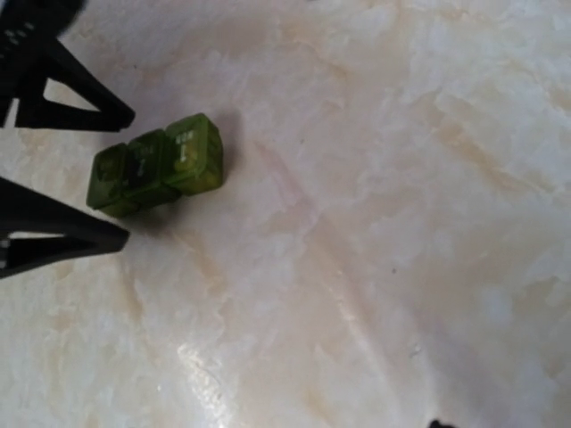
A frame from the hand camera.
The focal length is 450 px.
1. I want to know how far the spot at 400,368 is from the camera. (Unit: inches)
7.0
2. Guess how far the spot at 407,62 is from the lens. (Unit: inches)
9.4
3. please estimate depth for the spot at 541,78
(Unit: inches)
7.9
